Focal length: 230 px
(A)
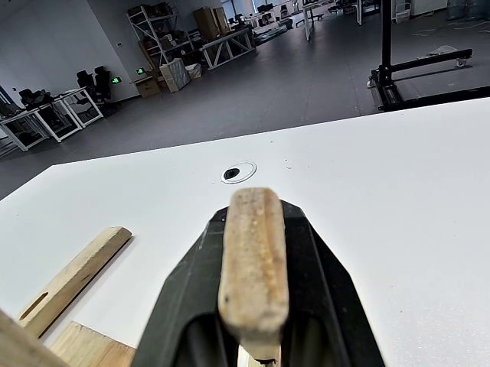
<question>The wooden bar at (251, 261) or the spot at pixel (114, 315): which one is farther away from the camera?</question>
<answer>spot at pixel (114, 315)</answer>
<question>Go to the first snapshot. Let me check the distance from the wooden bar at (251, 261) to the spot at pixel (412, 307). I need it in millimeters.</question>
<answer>156</answer>
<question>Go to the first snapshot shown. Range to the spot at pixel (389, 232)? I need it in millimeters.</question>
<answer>205</answer>
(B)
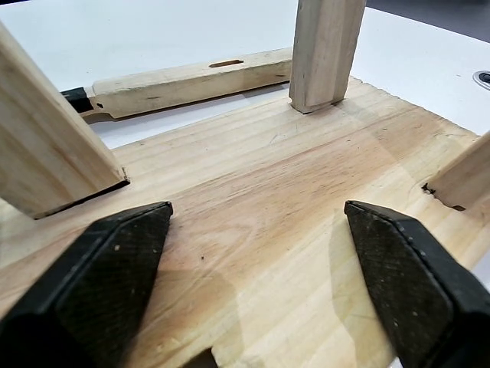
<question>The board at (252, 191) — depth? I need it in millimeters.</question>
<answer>114</answer>
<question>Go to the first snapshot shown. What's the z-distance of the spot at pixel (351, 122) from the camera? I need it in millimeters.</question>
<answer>367</answer>
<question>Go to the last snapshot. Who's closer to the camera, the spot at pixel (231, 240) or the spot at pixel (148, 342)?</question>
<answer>spot at pixel (148, 342)</answer>
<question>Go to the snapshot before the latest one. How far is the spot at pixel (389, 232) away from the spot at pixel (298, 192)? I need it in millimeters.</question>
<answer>107</answer>
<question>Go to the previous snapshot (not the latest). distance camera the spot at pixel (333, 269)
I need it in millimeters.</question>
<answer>64</answer>
